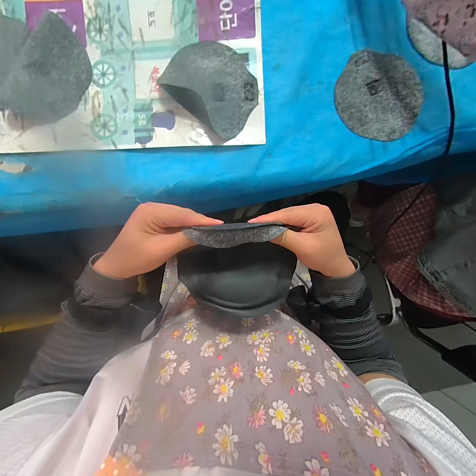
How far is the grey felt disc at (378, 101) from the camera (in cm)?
36.1
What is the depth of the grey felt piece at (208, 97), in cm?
33.0
